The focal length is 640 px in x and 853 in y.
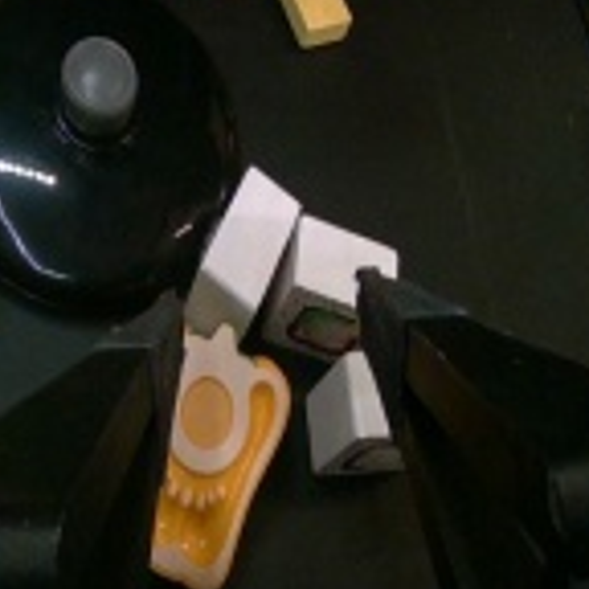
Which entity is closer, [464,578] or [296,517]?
[464,578]

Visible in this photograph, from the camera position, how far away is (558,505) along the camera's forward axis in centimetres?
5.8

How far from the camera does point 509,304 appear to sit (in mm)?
310

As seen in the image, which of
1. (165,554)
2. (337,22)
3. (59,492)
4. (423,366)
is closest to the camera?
(59,492)

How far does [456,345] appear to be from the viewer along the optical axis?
3.23 inches

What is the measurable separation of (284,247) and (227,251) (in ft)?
0.074

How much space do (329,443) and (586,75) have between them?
0.843ft

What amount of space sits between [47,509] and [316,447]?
187mm

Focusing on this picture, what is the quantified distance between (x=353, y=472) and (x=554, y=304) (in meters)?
0.134

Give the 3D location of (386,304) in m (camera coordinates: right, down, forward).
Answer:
(0.014, 0.001, 0.102)

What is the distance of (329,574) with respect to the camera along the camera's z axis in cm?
24.1

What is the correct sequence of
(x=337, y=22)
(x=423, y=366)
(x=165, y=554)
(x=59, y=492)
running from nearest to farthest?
(x=59, y=492)
(x=423, y=366)
(x=165, y=554)
(x=337, y=22)

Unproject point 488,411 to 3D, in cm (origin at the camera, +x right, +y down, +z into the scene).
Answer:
(2.0, 0.9, 6.9)

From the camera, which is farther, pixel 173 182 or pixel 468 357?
pixel 173 182

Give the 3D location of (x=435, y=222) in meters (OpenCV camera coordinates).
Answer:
(0.067, -0.026, 0.308)

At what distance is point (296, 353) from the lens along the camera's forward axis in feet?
0.852

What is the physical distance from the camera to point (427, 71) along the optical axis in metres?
0.337

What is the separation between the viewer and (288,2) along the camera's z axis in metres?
0.308

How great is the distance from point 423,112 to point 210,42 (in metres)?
0.112

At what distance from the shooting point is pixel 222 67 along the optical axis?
0.293 m

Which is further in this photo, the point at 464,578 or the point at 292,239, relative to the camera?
the point at 292,239

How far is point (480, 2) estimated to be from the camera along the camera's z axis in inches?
14.56

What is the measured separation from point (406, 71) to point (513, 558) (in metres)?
0.287
